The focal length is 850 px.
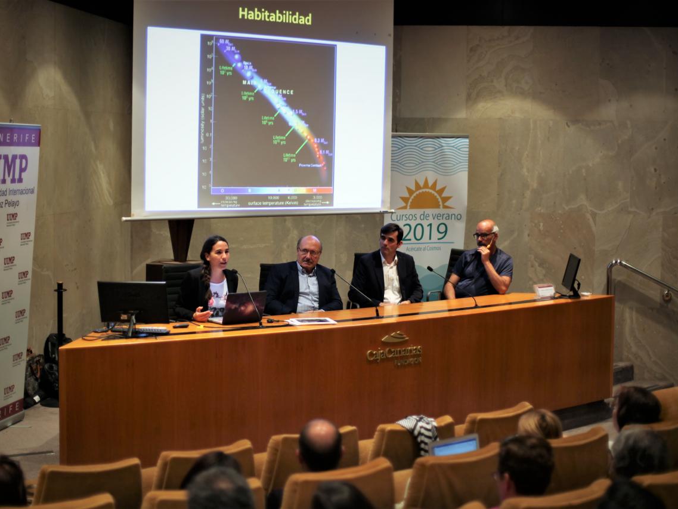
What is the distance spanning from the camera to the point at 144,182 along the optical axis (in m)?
6.01

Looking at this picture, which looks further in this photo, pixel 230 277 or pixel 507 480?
pixel 230 277

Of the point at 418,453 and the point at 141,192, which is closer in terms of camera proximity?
the point at 418,453

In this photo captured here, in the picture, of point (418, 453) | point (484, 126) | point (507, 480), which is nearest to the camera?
point (507, 480)

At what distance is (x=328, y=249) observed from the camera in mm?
8179

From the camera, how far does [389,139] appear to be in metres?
6.95

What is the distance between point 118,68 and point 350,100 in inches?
87.1

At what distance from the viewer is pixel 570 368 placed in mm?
5701

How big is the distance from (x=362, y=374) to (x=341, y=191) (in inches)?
94.0

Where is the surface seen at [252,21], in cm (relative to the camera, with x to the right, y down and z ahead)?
(-64, -173, 629)

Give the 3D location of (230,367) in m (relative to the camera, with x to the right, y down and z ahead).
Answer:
(-0.56, 0.58, 4.36)

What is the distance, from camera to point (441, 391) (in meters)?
5.07

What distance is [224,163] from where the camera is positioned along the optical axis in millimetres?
6353

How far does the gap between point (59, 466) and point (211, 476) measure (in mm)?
737

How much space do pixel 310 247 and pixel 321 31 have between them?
6.42 ft

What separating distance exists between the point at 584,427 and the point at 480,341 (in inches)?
47.4

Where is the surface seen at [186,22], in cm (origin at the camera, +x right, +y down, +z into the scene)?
(-108, -165, 602)

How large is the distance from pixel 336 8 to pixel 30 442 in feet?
12.7

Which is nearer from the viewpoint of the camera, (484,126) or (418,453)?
(418,453)

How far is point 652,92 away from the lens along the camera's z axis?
8172 mm

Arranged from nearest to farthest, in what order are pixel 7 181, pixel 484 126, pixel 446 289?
1. pixel 7 181
2. pixel 446 289
3. pixel 484 126

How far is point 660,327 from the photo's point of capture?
27.2 ft

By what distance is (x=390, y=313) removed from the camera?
5.17 metres
